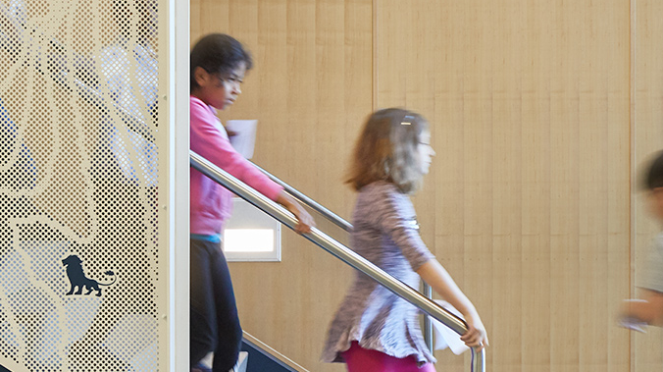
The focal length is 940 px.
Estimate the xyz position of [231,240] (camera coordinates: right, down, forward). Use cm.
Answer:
(-44, 25, 432)

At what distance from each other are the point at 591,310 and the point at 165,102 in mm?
2629

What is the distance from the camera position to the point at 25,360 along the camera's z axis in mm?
2241

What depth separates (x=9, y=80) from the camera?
7.35 ft

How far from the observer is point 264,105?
4.27 meters

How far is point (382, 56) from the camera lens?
4231 mm

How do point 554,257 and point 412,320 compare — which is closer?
point 412,320

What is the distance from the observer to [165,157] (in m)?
2.20

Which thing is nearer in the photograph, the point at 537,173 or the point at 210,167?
the point at 210,167

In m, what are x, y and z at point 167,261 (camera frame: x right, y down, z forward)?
(-0.37, 0.17, 2.20)

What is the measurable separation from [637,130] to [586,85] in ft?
1.00

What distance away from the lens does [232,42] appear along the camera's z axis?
9.07 ft

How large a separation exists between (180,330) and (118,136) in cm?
47

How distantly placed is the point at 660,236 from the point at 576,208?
5.36ft

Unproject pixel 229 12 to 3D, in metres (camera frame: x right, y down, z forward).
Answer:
(-0.44, -0.77, 4.28)

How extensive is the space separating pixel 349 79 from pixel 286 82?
0.28 m

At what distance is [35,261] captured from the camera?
2.23m

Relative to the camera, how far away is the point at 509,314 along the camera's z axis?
420cm

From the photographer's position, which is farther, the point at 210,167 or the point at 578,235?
the point at 578,235

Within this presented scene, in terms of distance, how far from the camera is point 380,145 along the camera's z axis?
253 cm

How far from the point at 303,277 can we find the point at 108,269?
6.89 ft
